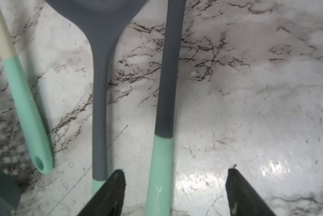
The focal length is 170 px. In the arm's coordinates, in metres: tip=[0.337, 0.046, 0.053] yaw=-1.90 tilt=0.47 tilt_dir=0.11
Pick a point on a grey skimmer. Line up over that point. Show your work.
Grey skimmer: pixel (100, 48)
Where the gripper would land: (189, 147)
Gap right in the picture: about -0.071 m
Gap up in the picture: about 0.075 m
Picture right, in the arm's axes = (cos(yaw), sin(yaw)) = (cos(-1.90), sin(-1.90)) = (-0.323, -0.946)
Picture up, in the arm's axes = (-sin(yaw), cos(yaw)) = (0.946, -0.323)
Move = gap right * picture right + gap up * picture up = -0.071 * (-0.323, -0.946) + 0.075 * (0.946, -0.323) = (0.094, 0.043) m
New position = tip + move = (0.337, 0.046) + (0.094, 0.043) = (0.431, 0.089) m
Length of the move = sqrt(0.094^2 + 0.043^2) = 0.103 m
Lined up before moving (within 0.02 m)? 0.103 >= 0.02, so no
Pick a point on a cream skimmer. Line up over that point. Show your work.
Cream skimmer: pixel (26, 107)
Where the gripper would land: (189, 147)
Gap right in the picture: about -0.152 m
Gap up in the picture: about 0.026 m
Picture right, in the arm's axes = (cos(yaw), sin(yaw)) = (cos(-1.90), sin(-1.90)) = (-0.323, -0.946)
Picture up, in the arm's axes = (-sin(yaw), cos(yaw)) = (0.946, -0.323)
Move = gap right * picture right + gap up * picture up = -0.152 * (-0.323, -0.946) + 0.026 * (0.946, -0.323) = (0.074, 0.135) m
New position = tip + move = (0.337, 0.046) + (0.074, 0.135) = (0.411, 0.181) m
Length of the move = sqrt(0.074^2 + 0.135^2) = 0.154 m
Lined up before moving (within 0.02 m)? 0.154 >= 0.02, so no
